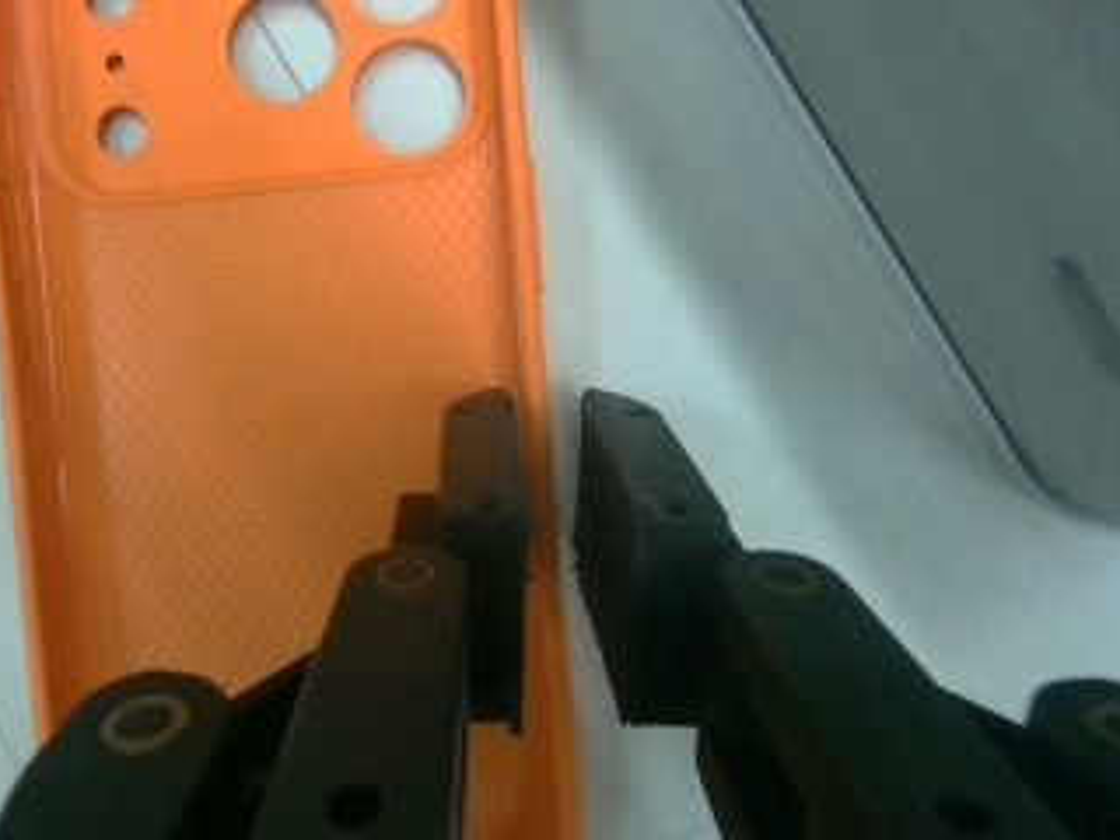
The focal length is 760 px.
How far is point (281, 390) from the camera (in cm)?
9.8
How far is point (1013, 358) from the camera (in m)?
0.108
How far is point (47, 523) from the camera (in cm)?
9.7
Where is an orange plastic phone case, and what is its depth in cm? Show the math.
Position in the image: (260, 281)
Edge pixels: (8, 437), (545, 397)
Span in pixels = √((545 − 8)² + (437 − 397)²) = 538 px
Real span ≈ 6.7 cm
Distance = focal length × real span ÷ span in pixels = 760 × 6.7 ÷ 538 = 9.5 cm
